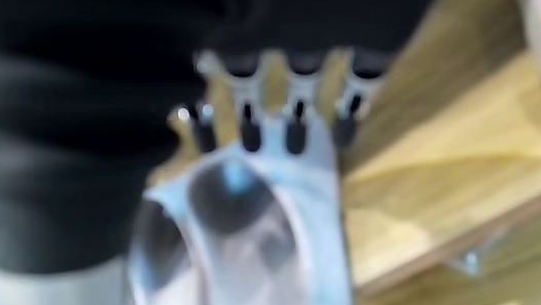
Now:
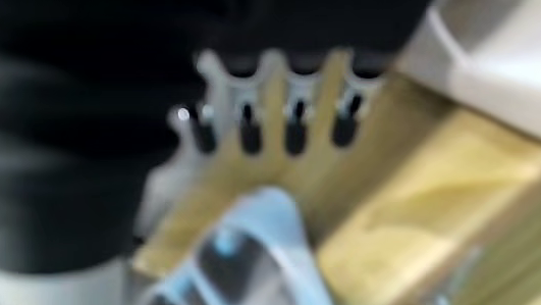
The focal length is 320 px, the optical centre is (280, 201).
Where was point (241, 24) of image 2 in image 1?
on the gripper
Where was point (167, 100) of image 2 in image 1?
on the gripper
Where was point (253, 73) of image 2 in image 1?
on the gripper
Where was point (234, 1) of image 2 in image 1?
on the gripper
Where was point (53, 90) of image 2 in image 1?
on the gripper
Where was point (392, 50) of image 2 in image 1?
on the gripper
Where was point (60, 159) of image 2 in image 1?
on the gripper
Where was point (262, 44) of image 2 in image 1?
on the gripper
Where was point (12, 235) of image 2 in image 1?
on the gripper
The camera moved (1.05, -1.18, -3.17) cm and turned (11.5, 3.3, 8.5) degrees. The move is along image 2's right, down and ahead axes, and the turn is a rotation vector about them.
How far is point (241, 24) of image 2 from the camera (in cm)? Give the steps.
Same point in image 1: it moves with the camera, so can't triangulate
Depth ≈ 6.9 cm
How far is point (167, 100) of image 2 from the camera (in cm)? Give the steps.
Same point in image 1: it moves with the camera, so can't triangulate
Depth ≈ 6.7 cm
